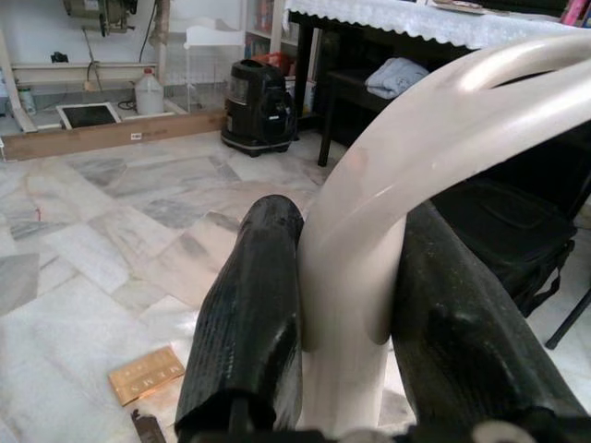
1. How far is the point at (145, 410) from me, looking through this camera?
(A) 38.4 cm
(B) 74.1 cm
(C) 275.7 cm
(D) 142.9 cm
(B) 74.1 cm
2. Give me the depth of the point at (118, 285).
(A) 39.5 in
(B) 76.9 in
(A) 39.5 in
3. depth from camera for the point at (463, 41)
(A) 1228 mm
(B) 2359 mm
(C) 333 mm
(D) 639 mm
(A) 1228 mm
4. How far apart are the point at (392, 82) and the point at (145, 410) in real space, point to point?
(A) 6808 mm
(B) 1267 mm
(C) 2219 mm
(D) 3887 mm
(B) 1267 mm
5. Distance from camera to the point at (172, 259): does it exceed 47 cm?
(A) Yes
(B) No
(A) Yes
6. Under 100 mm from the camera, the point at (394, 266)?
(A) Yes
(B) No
(A) Yes
